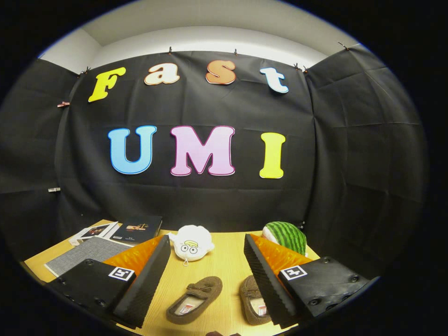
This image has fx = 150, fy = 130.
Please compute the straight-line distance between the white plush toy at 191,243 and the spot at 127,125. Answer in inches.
around 30.9 in
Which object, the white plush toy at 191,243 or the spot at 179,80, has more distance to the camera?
the spot at 179,80
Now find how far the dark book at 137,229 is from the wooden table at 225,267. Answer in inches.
around 15.0 in
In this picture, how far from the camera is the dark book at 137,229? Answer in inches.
around 19.5 in
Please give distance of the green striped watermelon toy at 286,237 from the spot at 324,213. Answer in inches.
around 24.2 in
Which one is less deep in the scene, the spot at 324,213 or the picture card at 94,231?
the picture card at 94,231
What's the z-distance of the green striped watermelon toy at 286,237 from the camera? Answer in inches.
around 17.9 in
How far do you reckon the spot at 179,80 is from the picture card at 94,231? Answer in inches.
around 40.7 in
